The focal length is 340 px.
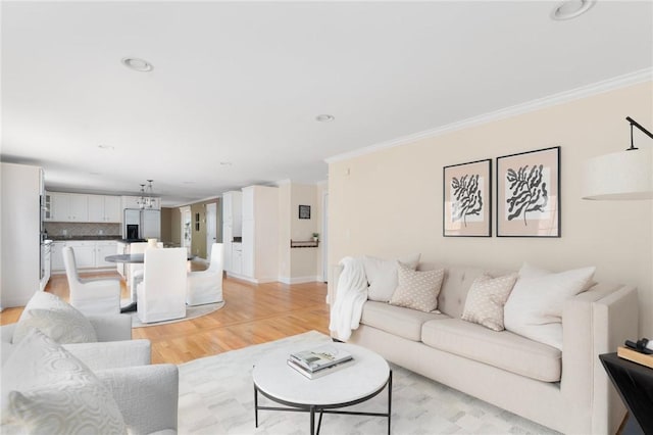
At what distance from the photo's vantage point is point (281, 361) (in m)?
2.11

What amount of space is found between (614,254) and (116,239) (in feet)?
36.6

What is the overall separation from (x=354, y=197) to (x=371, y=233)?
2.02ft

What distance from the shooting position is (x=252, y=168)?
6047 mm

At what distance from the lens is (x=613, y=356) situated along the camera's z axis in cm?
165

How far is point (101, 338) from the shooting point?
2.13 m

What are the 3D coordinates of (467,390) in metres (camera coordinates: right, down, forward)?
(0.98, 1.20, 2.34)

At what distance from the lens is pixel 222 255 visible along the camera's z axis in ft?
18.6

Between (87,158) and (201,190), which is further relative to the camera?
(201,190)

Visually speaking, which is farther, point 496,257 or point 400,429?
point 496,257

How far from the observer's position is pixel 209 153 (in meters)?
4.92

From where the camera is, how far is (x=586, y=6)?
1700 mm

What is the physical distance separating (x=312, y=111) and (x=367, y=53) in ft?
3.69

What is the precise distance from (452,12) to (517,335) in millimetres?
2024

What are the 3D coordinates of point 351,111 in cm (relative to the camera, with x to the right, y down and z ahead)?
(24, -101, 323)

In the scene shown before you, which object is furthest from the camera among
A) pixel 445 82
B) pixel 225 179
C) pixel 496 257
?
pixel 225 179

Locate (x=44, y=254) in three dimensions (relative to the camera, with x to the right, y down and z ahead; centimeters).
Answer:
(-512, 68, 611)

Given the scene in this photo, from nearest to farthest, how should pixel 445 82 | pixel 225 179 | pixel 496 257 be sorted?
pixel 445 82 → pixel 496 257 → pixel 225 179

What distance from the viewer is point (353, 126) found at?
3.67m

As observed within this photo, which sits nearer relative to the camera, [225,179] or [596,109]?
[596,109]

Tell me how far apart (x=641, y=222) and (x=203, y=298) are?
5.28 m

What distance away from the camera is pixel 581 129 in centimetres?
271

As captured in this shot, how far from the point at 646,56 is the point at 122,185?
9.29 m
